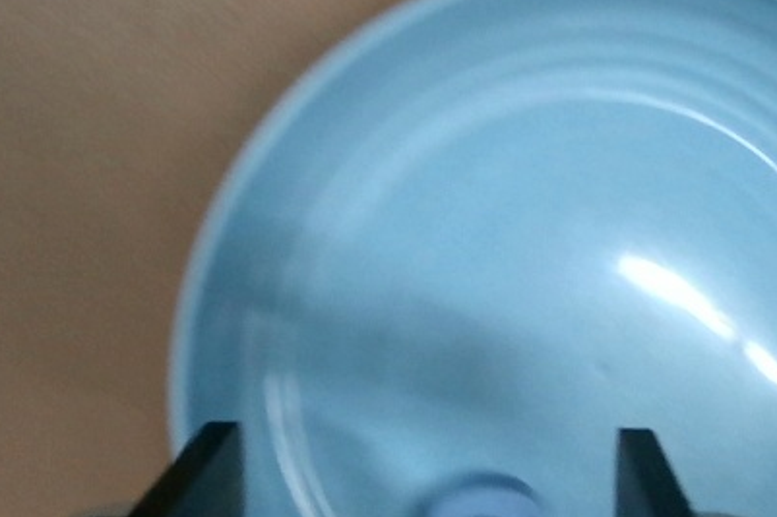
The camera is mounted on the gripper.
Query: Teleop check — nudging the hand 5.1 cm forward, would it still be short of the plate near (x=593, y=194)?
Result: No.
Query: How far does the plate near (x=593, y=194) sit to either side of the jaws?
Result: 40 mm to the right.
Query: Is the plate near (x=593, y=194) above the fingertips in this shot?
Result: Yes.
